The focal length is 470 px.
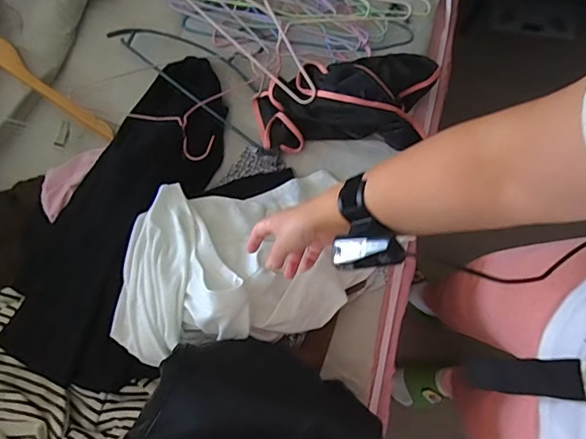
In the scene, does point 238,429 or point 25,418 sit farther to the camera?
point 25,418

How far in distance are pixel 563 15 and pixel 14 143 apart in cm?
159.9

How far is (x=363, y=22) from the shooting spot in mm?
868

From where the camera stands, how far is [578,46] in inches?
54.67

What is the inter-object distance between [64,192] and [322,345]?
1.605 feet

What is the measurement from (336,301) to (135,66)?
1.849 feet

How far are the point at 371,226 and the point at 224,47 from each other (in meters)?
0.58

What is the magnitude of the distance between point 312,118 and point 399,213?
17.01 inches

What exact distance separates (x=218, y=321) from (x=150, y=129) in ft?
1.24

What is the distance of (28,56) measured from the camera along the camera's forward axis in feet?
2.91

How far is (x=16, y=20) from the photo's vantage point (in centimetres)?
89.2

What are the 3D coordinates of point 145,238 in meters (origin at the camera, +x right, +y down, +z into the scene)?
(-0.217, 0.027, 0.708)

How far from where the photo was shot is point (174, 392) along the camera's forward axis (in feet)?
2.01

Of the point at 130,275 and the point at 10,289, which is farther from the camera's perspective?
the point at 10,289

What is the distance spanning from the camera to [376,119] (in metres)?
0.80

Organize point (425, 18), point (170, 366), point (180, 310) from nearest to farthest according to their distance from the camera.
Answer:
point (170, 366)
point (180, 310)
point (425, 18)

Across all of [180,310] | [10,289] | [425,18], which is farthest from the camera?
[425,18]

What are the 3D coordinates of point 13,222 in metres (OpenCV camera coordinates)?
(-0.468, 0.005, 0.813)

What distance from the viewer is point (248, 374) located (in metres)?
0.65

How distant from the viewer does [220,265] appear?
2.246ft

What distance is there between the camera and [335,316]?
731mm

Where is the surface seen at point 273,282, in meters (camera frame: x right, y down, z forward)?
(-0.028, 0.091, 0.690)
